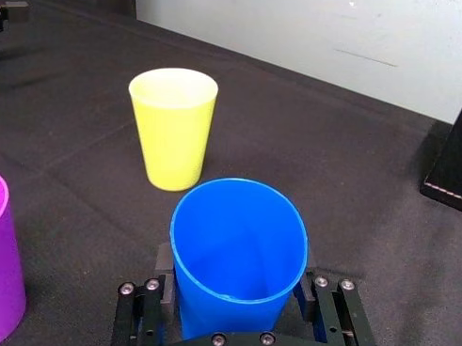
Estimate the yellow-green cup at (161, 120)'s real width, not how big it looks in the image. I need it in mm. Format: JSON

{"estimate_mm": 53}

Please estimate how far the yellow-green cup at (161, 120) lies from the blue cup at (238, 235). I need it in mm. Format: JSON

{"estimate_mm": 101}

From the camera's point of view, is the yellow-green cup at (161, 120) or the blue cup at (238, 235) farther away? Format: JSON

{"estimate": "yellow-green cup"}

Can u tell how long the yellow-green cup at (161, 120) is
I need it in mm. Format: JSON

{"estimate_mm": 94}

